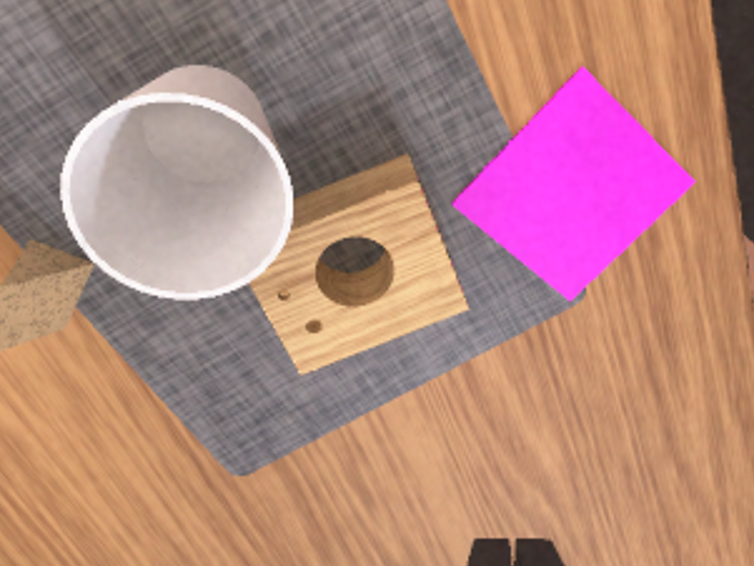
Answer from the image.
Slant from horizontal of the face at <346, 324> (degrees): 0
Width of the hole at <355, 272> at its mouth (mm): 40
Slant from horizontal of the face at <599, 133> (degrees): 0
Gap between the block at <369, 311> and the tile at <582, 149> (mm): 12
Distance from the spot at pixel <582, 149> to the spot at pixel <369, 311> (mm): 142
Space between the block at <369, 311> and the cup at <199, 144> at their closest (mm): 16
